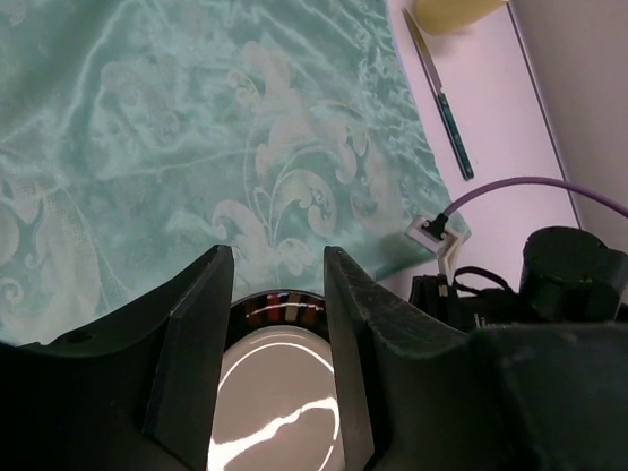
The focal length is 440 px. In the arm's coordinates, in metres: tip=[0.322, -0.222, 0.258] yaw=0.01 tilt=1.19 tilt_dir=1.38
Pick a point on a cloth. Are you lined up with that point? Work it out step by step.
Cloth: pixel (152, 96)
Where the gripper would land if lowered straight down: (151, 292)
Offset right in the picture ≈ -0.013 m
Offset up in the picture ≈ 0.165 m
Picture right, in the arm's axes = (cos(yaw), sin(yaw)) = (cos(0.01), sin(0.01)) = (1.000, 0.010)
Picture up, in the arm's axes = (-sin(yaw), cos(yaw)) = (-0.010, 1.000)
Move = offset right × picture right + offset up × picture up = -0.013 × (1.000, 0.010) + 0.165 × (-0.010, 1.000) = (-0.015, 0.165) m
Goal = tip + move = (0.322, -0.222) + (-0.015, 0.165) = (0.307, -0.057) m
Distance to move = √((-0.015)² + 0.165²) = 0.166 m
Lined up (within 0.02 m)? 0.166 ≥ 0.02, so no
